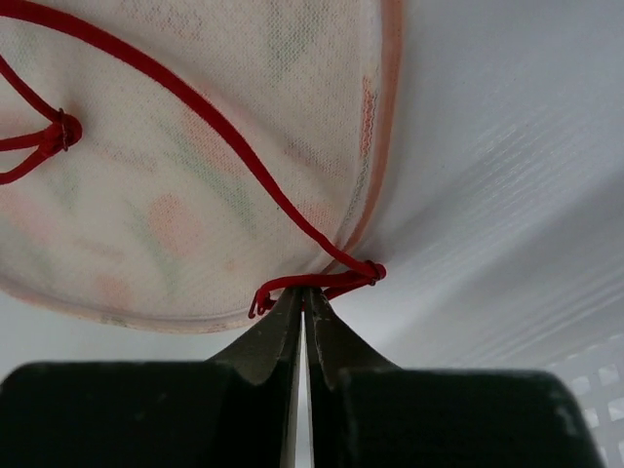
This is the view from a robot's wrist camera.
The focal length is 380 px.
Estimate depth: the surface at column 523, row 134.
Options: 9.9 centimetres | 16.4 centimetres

9.9 centimetres

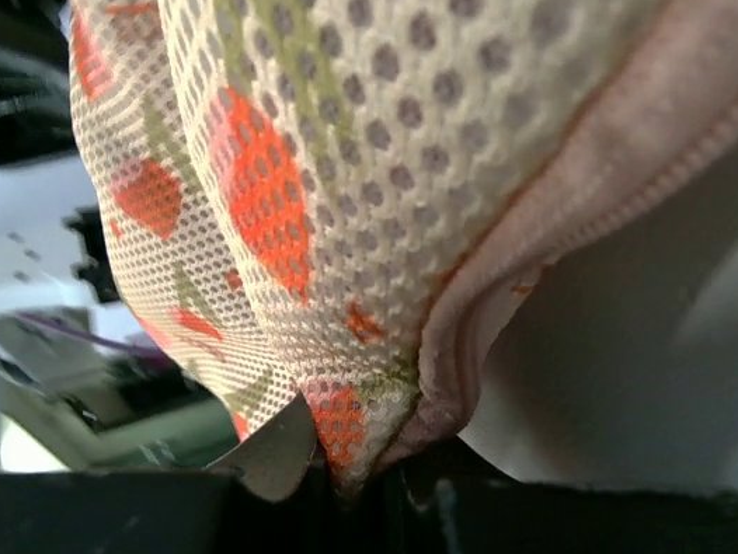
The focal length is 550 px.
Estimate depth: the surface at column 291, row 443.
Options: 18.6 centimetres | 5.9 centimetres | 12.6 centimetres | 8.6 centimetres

8.6 centimetres

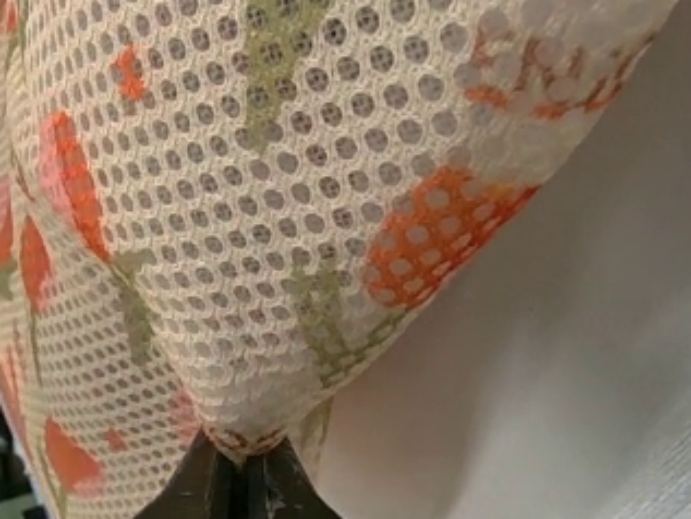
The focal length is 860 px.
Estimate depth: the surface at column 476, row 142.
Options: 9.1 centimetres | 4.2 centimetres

9.1 centimetres

